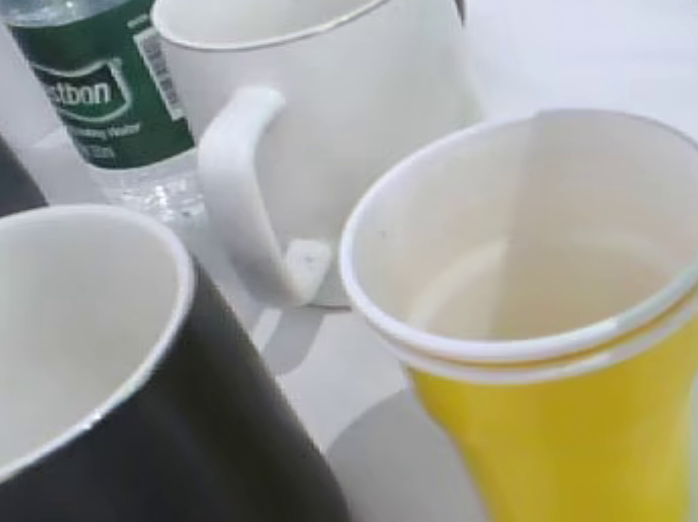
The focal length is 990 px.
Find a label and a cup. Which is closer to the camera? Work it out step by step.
Label: at (98, 65), depth ≈ 32.7 cm
Cup: at (533, 262), depth ≈ 22.3 cm
Depths: 22.3 < 32.7
Answer: cup
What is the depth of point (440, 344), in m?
0.164
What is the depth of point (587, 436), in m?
0.179
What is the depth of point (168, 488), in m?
0.178
